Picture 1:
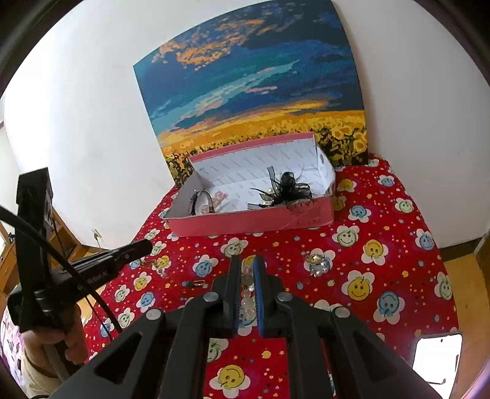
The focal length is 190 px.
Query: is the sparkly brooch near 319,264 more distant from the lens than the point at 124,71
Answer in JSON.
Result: {"value": false}
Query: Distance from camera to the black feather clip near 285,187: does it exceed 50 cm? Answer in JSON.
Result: {"value": false}
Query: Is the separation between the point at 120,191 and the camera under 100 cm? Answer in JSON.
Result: {"value": true}
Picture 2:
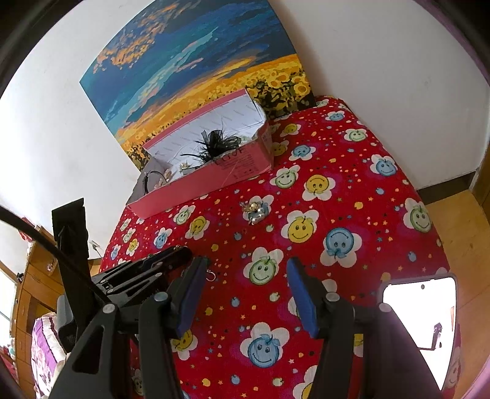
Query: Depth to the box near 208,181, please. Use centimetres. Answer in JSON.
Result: {"value_cm": 26.1}
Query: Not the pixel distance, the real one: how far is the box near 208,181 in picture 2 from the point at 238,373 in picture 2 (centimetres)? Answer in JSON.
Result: {"value_cm": 23.4}
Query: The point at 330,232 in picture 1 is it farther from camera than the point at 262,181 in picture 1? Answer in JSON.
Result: {"value": false}
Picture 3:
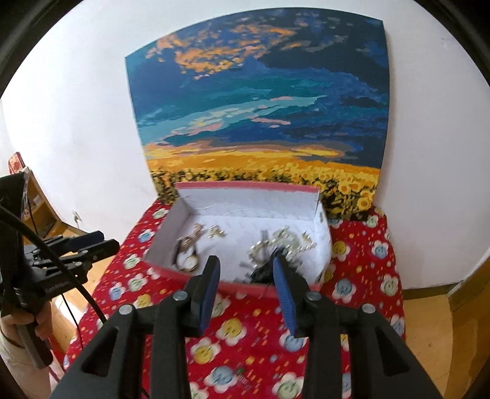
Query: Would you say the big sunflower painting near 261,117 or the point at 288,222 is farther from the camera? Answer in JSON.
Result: {"value": "point at 288,222"}
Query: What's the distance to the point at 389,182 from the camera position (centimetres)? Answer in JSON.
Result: {"value_cm": 31.0}
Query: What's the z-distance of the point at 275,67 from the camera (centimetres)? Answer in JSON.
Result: {"value_cm": 21.8}
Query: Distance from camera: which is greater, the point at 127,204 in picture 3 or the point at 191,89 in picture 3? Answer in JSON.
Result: {"value": "point at 127,204 in picture 3"}
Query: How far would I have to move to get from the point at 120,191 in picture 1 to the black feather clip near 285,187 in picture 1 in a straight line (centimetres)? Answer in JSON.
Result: {"value_cm": 74.3}
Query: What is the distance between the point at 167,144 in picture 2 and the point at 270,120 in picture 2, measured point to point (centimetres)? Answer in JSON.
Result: {"value_cm": 23.4}
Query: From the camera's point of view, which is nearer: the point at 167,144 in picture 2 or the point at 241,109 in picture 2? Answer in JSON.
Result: {"value": "point at 241,109 in picture 2"}
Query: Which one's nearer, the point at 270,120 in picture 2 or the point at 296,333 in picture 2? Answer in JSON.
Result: {"value": "point at 296,333 in picture 2"}
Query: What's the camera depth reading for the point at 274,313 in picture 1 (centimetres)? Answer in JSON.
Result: {"value_cm": 6.7}
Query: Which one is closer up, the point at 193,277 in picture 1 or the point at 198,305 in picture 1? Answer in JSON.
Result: {"value": "point at 198,305 in picture 1"}
